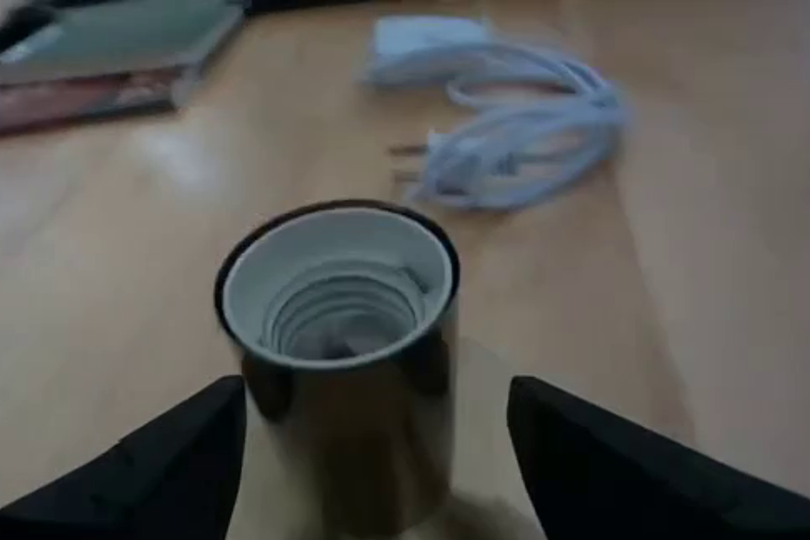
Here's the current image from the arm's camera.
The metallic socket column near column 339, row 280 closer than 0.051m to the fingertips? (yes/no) Yes
